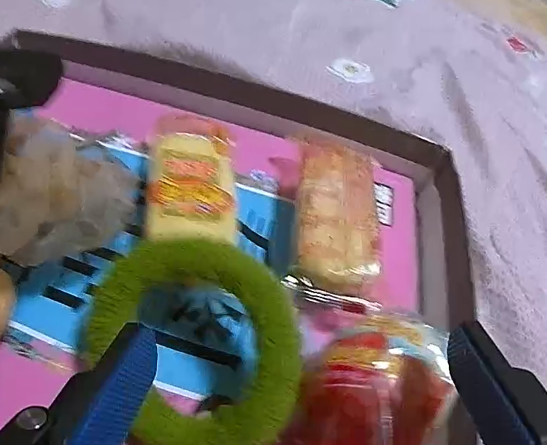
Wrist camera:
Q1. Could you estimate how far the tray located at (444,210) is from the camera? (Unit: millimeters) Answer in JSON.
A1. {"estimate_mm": 225}

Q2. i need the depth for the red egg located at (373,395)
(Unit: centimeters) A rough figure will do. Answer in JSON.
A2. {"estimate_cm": 12}

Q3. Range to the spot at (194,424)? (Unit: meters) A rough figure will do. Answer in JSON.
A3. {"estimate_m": 0.13}

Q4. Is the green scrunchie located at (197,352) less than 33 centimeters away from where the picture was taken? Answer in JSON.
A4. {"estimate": true}

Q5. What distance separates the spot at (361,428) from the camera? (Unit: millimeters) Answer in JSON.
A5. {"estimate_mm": 112}

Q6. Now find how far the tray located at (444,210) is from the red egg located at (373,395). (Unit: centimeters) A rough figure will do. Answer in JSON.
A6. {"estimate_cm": 14}

